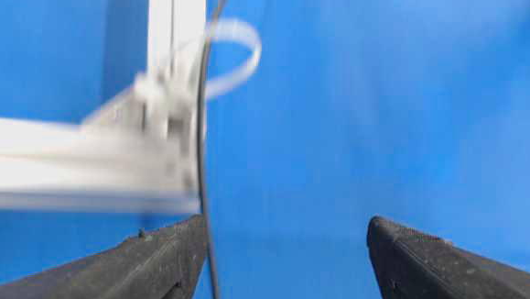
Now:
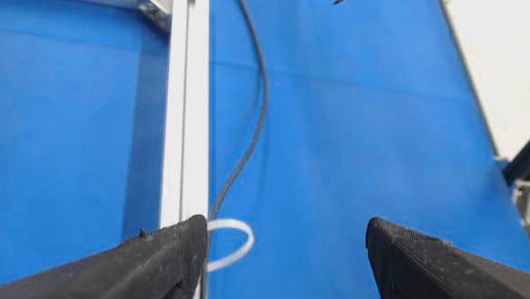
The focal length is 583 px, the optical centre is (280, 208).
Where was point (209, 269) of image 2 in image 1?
[207, 96]
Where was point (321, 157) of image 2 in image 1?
out of view
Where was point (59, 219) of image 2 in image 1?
[28, 35]
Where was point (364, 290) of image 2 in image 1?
[385, 126]
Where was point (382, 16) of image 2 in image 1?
out of view
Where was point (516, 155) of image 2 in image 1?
out of view
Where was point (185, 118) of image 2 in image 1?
out of view
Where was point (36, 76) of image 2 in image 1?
out of view
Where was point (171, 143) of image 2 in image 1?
out of view
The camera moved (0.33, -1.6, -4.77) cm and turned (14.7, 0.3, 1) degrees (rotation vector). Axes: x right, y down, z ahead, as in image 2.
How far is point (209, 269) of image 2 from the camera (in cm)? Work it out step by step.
Match in image 1: (207, 96)
Lens distortion: small
Corrected for the turn = (207, 96) rotated by (-14.7, -0.3, -1) degrees = (204, 248)
Shift in y = 248 − 269 = -21 px
Pixels from centre = 248 − 208 = 40 px
Depth = (focal length × move down − pixels from centre × move ahead) / shift = (583 × (-1.6) − 40 × (-4.77)) / (-21) = (-932.8 − (-190.8)) / (-21) = -742 / (-21) = 35.3 cm
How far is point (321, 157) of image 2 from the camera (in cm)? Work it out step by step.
Match in image 1: out of view, so can't triangulate
Depth by eye ≈ 47.1 cm
